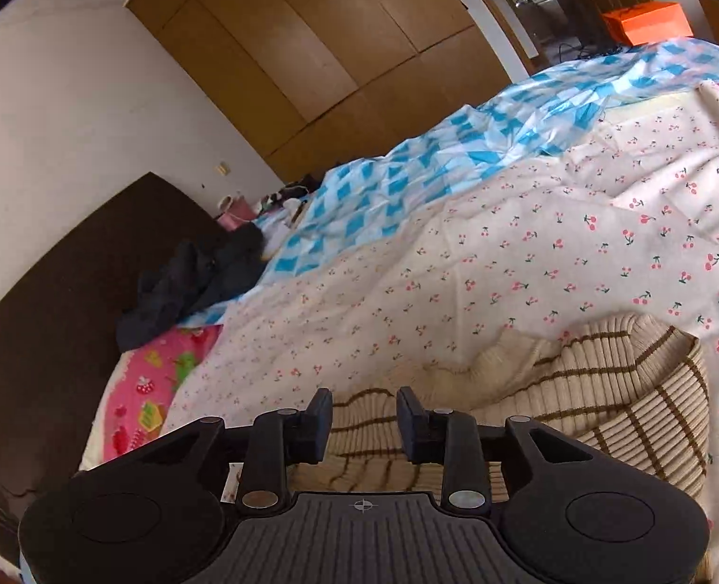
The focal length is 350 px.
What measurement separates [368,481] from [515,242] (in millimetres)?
300

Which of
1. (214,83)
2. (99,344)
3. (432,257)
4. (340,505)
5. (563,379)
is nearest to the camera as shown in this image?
(340,505)

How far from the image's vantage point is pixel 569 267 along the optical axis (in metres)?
0.305

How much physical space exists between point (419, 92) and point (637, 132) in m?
1.822

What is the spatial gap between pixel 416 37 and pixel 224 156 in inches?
54.06

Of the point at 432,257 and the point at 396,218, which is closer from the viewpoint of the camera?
the point at 432,257

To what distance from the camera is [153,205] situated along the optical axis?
4.181 feet

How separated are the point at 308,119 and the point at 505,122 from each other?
1704 millimetres

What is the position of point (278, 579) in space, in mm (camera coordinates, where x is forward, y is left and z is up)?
(35, 11, -38)

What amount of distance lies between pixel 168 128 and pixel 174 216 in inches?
29.24

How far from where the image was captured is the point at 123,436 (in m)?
0.550

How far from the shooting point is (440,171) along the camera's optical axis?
650 millimetres

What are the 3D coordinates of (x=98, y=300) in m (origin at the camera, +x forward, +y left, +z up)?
(0.900, 0.833, -0.013)

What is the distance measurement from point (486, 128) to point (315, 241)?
0.487m

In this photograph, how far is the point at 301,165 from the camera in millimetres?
2308

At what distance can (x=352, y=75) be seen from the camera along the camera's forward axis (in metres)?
1.875

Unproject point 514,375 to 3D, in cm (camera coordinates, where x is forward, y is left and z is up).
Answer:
(25.3, -12.2, -6.4)

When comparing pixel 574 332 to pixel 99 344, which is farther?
pixel 99 344

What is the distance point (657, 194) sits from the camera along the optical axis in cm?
27.6

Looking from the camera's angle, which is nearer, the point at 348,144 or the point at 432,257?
the point at 432,257

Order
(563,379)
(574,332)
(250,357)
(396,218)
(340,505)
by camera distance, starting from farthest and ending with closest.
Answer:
(396,218) → (250,357) → (574,332) → (563,379) → (340,505)

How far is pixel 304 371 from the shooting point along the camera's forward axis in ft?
1.548

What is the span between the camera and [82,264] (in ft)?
3.014
